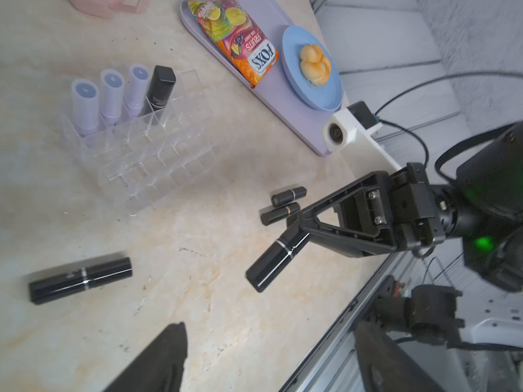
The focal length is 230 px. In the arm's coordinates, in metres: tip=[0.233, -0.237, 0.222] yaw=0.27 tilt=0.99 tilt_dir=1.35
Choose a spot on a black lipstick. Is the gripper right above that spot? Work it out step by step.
Black lipstick: pixel (278, 257)
Where the gripper would land: (154, 305)
Gap right in the image ≈ 0.057 m
Gap up in the image ≈ 0.037 m
Image right, in the arm's axes = (cos(yaw), sin(yaw)) = (cos(0.27), sin(0.27)) = (0.964, 0.267)
Image up, in the arm's axes = (-sin(yaw), cos(yaw)) = (-0.267, 0.964)
Move = gap right · image right + gap up · image up = 0.057 · (0.964, 0.267) + 0.037 · (-0.267, 0.964) = (0.045, 0.051) m
New position = tip + move = (0.233, -0.237) + (0.045, 0.051) = (0.278, -0.186) m
Distance to move = √(0.045² + 0.051²) = 0.068 m
Lined up (within 0.02 m)? 0.068 ≥ 0.02, so no
